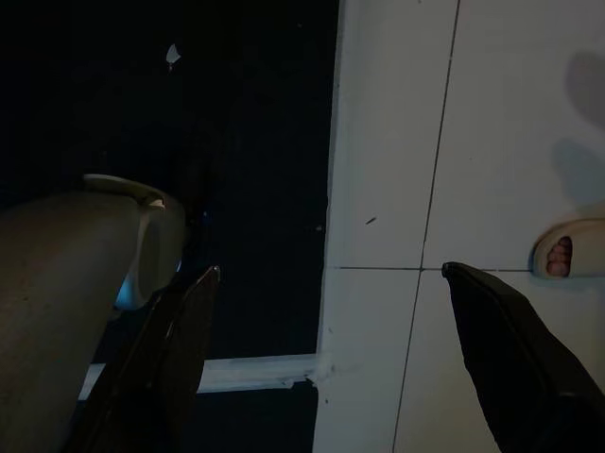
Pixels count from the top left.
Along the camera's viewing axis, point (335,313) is 68.2 centimeters out.
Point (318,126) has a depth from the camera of 59.2 centimeters.
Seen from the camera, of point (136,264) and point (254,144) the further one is point (254,144).
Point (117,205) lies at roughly 21.7 centimeters from the camera.
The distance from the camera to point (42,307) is 12.4 centimeters.
